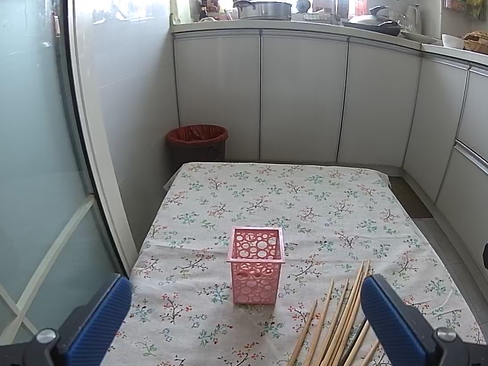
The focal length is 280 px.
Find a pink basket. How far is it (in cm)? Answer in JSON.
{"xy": [250, 280], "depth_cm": 37.7}
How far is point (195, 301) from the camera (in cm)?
40.8
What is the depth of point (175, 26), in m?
1.017
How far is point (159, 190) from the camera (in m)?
1.072
